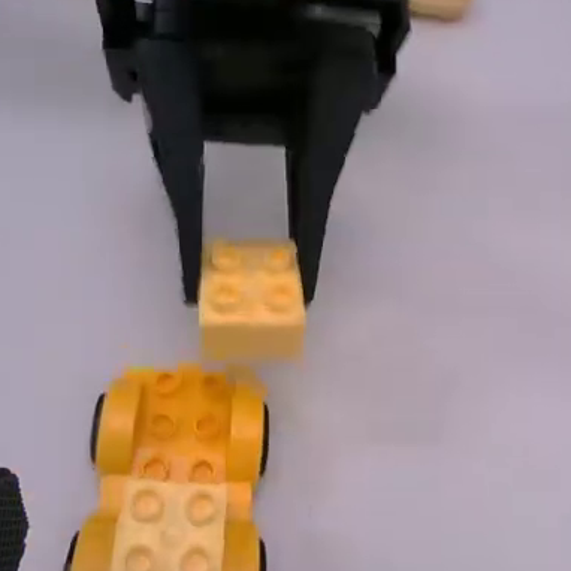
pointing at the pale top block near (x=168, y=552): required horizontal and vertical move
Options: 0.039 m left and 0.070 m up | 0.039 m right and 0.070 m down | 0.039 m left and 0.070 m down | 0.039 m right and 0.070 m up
0.039 m left and 0.070 m down
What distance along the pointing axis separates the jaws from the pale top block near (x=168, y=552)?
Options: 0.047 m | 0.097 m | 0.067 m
0.047 m
